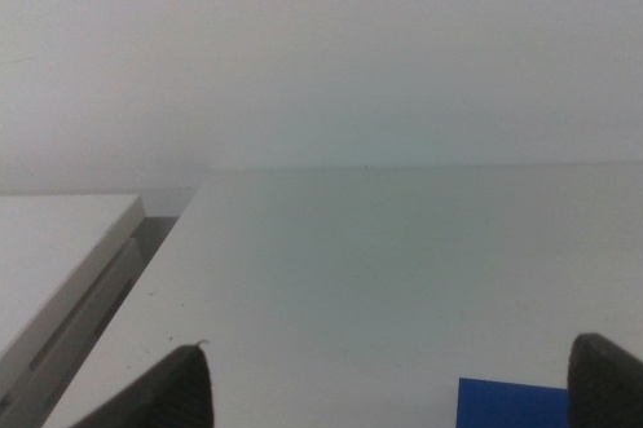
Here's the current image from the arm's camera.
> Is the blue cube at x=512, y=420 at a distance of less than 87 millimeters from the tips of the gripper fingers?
no
